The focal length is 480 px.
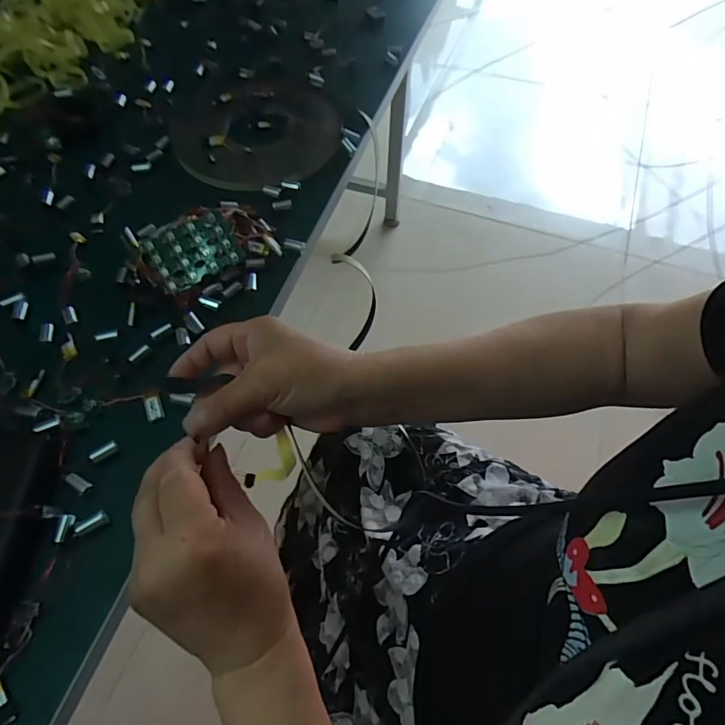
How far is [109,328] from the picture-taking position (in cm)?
41.4

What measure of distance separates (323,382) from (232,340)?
6.8 cm

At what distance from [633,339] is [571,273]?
1.354 m

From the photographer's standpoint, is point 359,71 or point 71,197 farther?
point 359,71

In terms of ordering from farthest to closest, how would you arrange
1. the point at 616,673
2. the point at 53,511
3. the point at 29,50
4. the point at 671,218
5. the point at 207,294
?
1. the point at 671,218
2. the point at 29,50
3. the point at 207,294
4. the point at 53,511
5. the point at 616,673

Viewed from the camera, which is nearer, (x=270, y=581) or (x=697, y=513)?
(x=697, y=513)

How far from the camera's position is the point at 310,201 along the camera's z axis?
50.0cm

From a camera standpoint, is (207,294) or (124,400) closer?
(124,400)

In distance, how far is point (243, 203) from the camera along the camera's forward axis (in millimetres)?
480

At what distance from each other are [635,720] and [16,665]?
1.115 feet

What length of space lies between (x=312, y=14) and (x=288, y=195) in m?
0.403

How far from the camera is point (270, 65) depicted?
2.007ft

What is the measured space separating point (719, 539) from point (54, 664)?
37.2 cm

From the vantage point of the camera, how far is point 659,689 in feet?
0.518

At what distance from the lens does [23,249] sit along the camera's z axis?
1.515ft

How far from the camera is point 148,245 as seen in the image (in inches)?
16.90

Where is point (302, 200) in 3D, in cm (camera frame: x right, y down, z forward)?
(-6.3, -16.8, 49.9)

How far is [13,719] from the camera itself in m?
0.284

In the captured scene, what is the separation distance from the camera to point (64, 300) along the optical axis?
43.6 cm

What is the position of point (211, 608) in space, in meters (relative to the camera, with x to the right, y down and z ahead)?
(-0.068, 0.111, 0.217)

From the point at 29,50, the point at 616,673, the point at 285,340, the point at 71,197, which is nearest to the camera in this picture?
the point at 616,673

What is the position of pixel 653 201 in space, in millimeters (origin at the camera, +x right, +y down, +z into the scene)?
(928, -513, 1536)

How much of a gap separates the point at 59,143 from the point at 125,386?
336mm
